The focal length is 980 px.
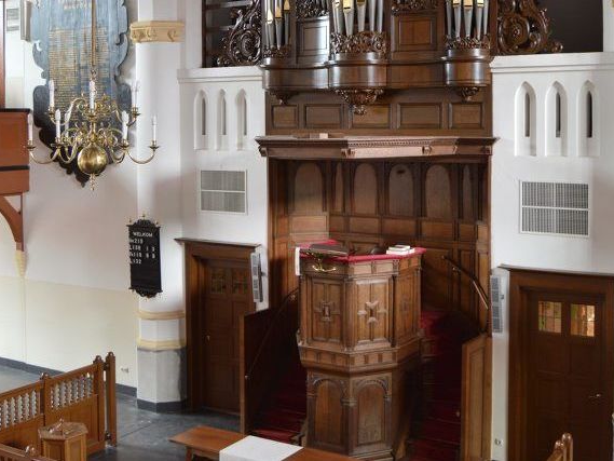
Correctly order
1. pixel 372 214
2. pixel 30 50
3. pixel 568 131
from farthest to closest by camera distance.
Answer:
pixel 30 50, pixel 372 214, pixel 568 131

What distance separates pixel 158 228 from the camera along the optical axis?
1403 cm

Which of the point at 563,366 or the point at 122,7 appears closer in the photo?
the point at 563,366

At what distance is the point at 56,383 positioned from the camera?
1217 cm

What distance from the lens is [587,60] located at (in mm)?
11028

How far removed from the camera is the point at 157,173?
14.1 meters

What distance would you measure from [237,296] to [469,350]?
4.11 meters

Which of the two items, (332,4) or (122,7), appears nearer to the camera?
(332,4)

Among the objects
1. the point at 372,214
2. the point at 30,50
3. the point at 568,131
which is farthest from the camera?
the point at 30,50

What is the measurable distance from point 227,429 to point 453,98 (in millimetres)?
5486

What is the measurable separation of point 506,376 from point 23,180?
848 cm

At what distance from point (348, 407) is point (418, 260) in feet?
6.51

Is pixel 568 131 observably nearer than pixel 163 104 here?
Yes

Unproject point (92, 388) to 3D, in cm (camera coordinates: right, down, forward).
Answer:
(-277, 203, 1273)

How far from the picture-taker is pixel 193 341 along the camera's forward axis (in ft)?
47.4

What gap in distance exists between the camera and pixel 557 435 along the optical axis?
1164cm

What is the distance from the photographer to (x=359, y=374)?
11.5 metres

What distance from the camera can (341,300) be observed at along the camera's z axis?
11.4 metres

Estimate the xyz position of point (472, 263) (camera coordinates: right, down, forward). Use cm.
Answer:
(211, 43, 1251)

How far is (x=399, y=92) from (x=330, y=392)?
3.84 m

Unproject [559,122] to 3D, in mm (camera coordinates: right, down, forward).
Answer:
(2928, -1252, 11338)

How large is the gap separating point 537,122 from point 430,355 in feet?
10.8

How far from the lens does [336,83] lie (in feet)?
40.1
